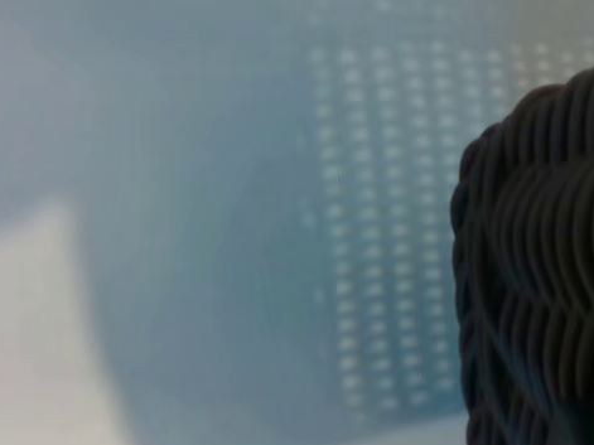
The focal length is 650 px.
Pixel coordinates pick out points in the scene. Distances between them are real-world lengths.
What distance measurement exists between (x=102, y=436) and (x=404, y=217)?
0.103 meters

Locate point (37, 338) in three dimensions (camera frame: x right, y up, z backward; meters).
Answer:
(-0.061, -0.027, -0.160)

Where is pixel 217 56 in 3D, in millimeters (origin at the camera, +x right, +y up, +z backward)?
(-21, 45, -178)

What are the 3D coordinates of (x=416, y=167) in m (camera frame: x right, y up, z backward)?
(0.037, 0.017, -0.202)

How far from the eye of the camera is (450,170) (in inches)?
8.18

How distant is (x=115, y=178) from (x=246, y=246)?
0.038 metres

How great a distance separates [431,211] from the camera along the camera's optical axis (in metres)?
0.204

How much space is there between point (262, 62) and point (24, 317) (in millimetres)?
89

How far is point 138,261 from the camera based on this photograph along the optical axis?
0.553ft

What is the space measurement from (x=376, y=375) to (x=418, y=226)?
0.155 feet

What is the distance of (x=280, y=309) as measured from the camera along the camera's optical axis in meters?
0.183

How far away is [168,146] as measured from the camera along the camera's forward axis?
0.172 m

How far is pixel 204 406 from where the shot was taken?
17.5cm

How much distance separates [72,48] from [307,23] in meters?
0.064

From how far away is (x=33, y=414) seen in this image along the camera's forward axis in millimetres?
159

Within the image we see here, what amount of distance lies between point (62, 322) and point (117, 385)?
0.021 m

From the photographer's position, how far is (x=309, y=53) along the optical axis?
188mm

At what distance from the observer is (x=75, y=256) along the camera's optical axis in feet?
0.535
